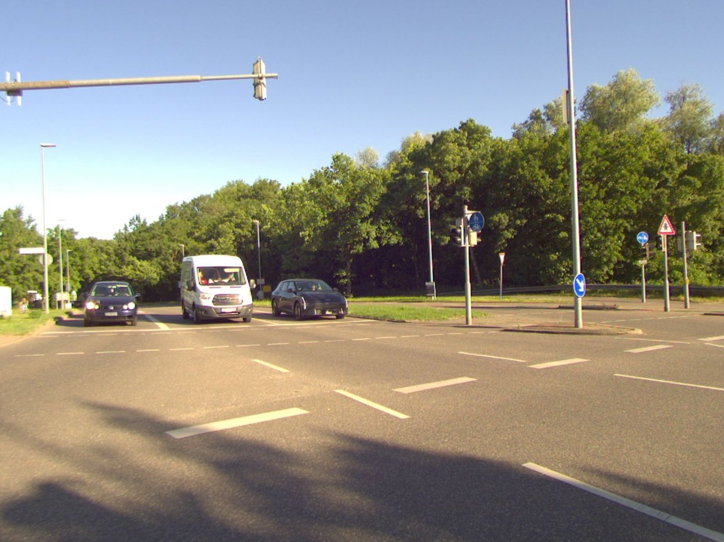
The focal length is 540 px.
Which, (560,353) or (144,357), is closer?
(144,357)

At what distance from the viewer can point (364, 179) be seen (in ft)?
138

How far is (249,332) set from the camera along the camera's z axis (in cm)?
1429

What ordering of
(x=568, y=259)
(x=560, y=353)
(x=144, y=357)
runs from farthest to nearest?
(x=568, y=259)
(x=560, y=353)
(x=144, y=357)

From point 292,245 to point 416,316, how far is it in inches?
1360

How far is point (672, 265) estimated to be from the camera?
36572 millimetres

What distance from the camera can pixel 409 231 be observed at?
50380 mm

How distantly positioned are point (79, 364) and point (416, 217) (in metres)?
38.7

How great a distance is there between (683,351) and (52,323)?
17.7 metres

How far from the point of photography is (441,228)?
4015 centimetres

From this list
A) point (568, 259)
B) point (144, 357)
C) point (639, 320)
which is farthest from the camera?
point (568, 259)

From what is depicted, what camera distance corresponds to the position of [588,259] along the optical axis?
122 ft

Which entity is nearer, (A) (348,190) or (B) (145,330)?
(B) (145,330)

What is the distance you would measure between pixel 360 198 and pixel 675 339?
32846 millimetres

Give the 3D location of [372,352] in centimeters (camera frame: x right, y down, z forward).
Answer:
(19, 146, 1017)

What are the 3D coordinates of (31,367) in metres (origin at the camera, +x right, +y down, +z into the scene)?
(-5.08, 1.44, 8.06)

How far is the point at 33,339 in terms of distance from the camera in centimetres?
1244

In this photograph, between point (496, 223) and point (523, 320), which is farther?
point (496, 223)

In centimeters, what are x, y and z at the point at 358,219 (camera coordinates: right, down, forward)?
(-32, -371, 4100)

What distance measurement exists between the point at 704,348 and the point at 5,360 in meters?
12.7

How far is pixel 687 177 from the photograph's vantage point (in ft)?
123

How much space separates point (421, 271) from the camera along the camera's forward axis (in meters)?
52.0

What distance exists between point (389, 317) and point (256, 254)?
2302 inches
